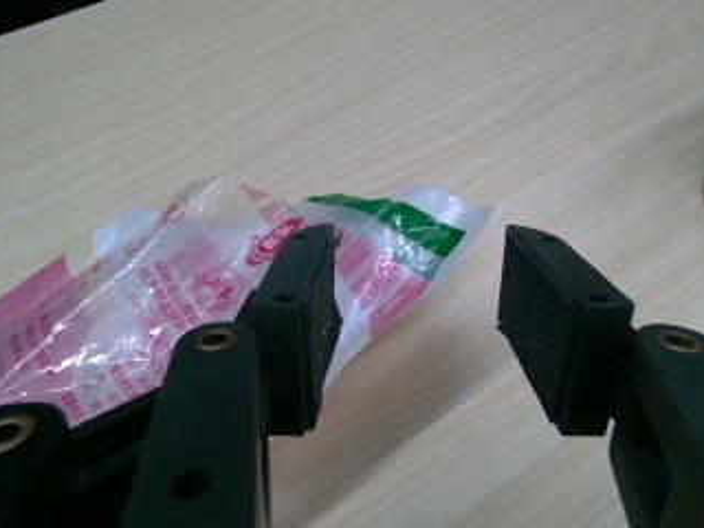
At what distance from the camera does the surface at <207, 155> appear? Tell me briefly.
0.282 m or so.
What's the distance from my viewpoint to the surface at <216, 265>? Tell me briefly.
The depth is 0.195 m.
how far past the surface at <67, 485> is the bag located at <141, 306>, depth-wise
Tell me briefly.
Looks like 0.116 m.
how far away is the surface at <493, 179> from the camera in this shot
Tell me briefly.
Roughly 0.240 m from the viewpoint.
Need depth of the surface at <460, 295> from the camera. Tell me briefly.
It's 0.203 m away.
